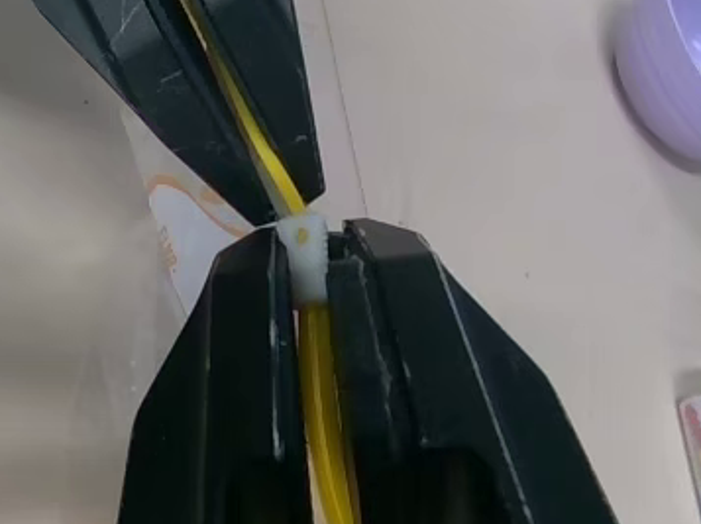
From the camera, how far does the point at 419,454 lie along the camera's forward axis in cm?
6.6

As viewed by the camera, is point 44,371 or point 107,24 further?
point 44,371

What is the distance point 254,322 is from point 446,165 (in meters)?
0.291

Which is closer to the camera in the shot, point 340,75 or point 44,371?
point 44,371

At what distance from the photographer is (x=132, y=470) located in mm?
65

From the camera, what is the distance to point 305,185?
0.323 ft

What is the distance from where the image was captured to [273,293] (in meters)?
0.077

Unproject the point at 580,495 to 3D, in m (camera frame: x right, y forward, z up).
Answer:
(0.017, 0.065, -0.018)

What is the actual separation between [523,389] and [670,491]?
365mm

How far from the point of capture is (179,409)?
0.067 meters

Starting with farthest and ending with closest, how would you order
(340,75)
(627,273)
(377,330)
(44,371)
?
(627,273), (340,75), (44,371), (377,330)

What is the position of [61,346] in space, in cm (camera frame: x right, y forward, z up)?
(-7.5, 19.7, -2.2)

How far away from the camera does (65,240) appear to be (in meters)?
0.206

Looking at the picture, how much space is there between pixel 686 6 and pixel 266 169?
1.650 ft

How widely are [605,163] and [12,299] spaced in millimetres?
378

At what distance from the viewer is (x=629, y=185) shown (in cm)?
49.1

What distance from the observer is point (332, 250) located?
9.3cm

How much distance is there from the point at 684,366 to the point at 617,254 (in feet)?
0.231

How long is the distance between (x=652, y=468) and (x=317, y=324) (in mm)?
354

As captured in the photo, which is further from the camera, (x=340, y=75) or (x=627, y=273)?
(x=627, y=273)

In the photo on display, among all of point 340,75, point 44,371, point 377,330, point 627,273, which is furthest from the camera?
point 627,273

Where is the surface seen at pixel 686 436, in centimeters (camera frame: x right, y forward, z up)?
(16.4, 41.9, -8.5)

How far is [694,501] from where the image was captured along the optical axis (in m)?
0.404
